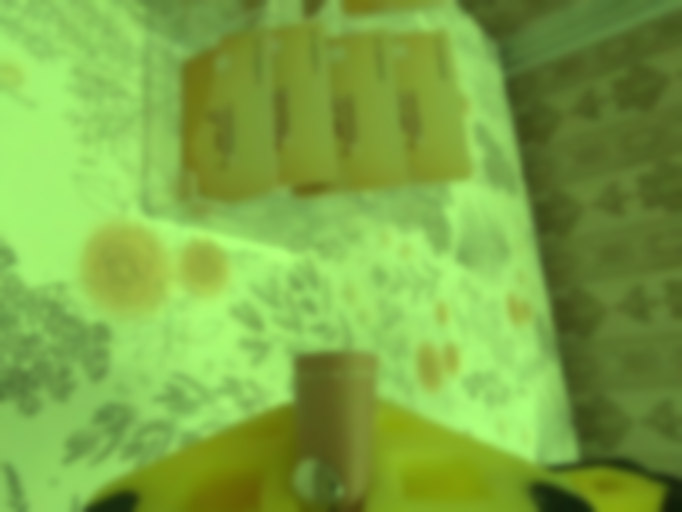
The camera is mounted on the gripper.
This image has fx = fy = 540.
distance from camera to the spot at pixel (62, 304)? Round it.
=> roughly 20 centimetres
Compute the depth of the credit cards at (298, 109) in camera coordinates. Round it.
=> roughly 25 centimetres
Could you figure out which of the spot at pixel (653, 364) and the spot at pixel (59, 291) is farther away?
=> the spot at pixel (653, 364)
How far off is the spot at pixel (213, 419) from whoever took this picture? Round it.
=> roughly 25 centimetres
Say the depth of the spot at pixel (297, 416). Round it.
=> roughly 7 centimetres
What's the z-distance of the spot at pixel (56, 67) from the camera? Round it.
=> roughly 22 centimetres
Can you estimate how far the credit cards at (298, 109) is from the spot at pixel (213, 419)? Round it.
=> roughly 15 centimetres
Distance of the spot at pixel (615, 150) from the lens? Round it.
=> roughly 72 centimetres
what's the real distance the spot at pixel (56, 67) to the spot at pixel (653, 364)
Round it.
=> roughly 70 centimetres
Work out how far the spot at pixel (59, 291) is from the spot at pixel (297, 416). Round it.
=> roughly 17 centimetres
